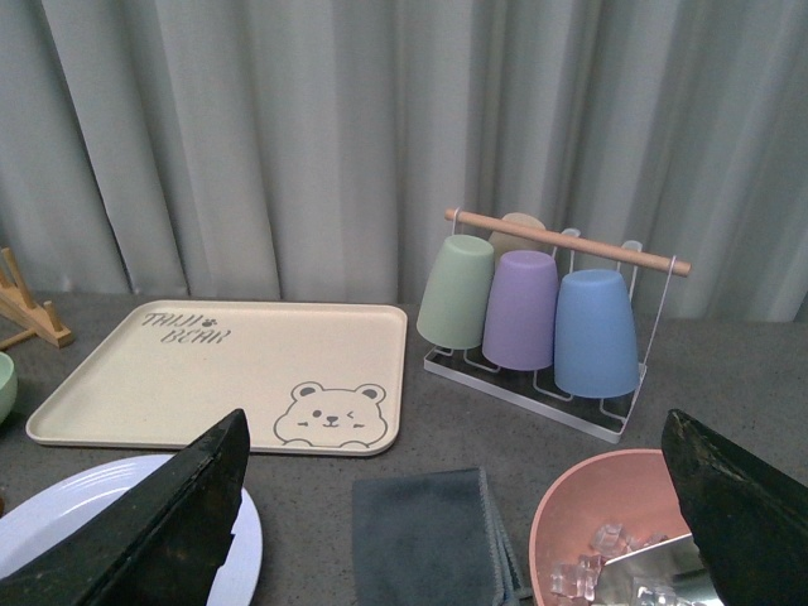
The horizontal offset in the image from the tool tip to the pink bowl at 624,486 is 15.3 centimeters right.
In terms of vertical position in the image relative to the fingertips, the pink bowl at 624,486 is further down.
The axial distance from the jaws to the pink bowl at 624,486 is 17.7 centimeters.
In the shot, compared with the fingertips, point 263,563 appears lower.
